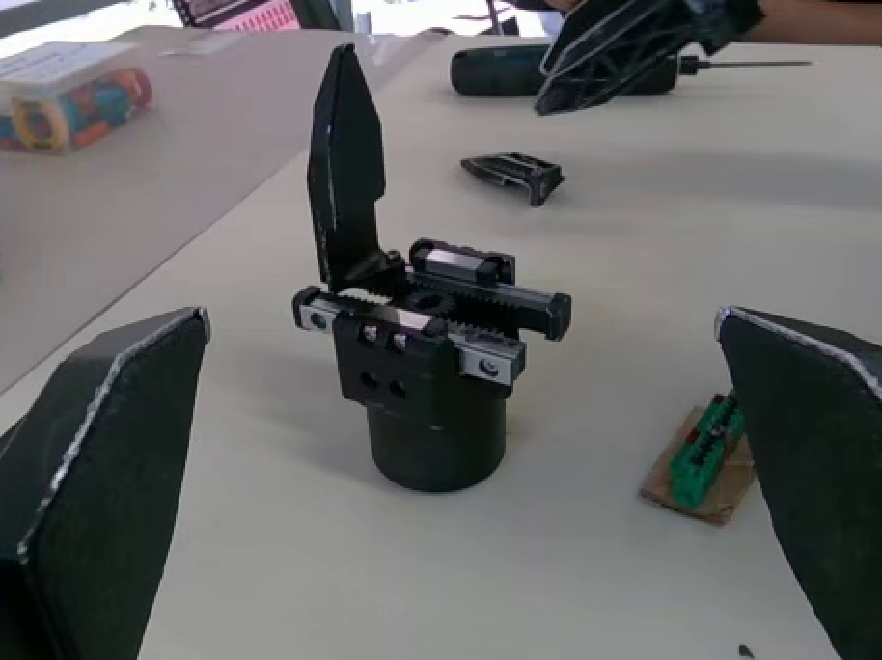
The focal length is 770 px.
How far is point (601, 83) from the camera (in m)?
0.34
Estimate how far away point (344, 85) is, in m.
0.22
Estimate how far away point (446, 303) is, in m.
0.23
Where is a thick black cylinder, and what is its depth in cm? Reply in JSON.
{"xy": [433, 460], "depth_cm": 24.1}
